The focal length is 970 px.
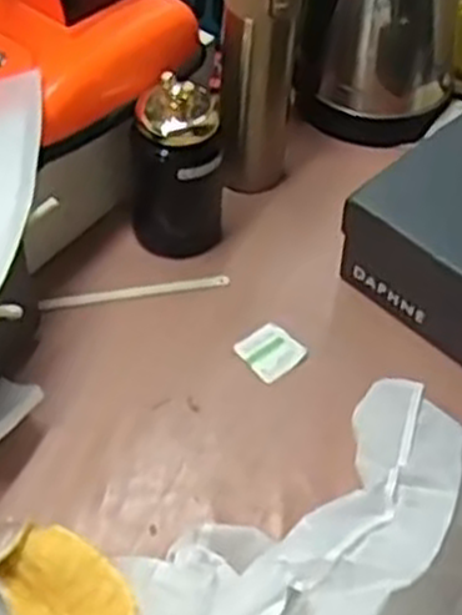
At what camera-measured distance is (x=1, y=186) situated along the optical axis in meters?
0.675

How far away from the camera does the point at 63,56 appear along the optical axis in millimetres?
716

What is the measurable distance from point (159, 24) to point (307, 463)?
14.29 inches

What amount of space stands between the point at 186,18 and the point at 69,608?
1.499 ft

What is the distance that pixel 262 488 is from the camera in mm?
699

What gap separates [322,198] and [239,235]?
86 mm

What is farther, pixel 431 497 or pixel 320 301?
pixel 320 301

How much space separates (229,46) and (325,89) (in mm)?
153

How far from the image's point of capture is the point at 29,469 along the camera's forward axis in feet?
2.315

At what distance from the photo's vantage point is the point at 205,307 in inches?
31.68

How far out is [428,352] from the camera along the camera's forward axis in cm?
77.7

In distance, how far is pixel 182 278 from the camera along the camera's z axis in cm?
82.3

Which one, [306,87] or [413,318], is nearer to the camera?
[413,318]

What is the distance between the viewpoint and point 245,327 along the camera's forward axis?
0.789 m

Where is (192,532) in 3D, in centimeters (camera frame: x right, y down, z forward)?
(-2.5, 14.5, 65.7)

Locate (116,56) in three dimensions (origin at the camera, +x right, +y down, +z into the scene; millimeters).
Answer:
(-90, -196, 738)

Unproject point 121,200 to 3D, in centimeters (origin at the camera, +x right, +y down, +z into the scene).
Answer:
(-9.5, -9.3, 83.5)

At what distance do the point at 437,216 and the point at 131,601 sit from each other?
1.154 feet

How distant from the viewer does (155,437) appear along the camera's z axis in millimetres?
725

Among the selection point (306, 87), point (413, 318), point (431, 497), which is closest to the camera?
point (431, 497)

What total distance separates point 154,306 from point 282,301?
10.6 cm

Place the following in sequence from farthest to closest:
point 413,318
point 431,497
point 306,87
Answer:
point 306,87 > point 413,318 > point 431,497
